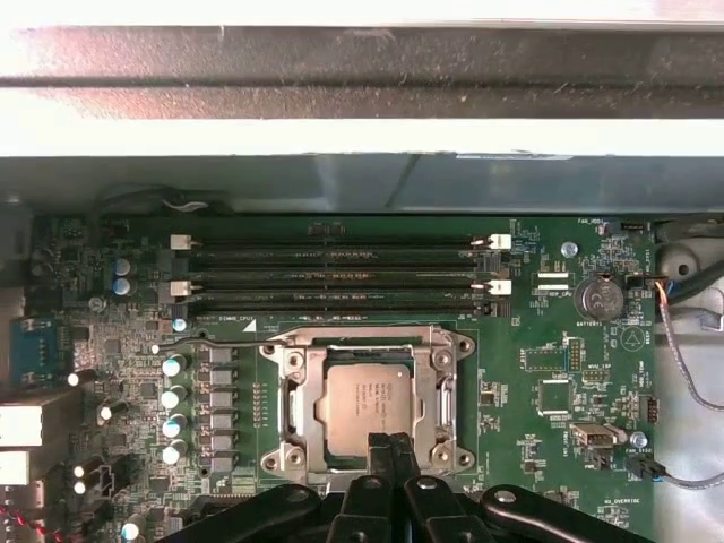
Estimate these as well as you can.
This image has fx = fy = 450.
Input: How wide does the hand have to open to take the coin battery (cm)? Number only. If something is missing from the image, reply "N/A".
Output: 2.3
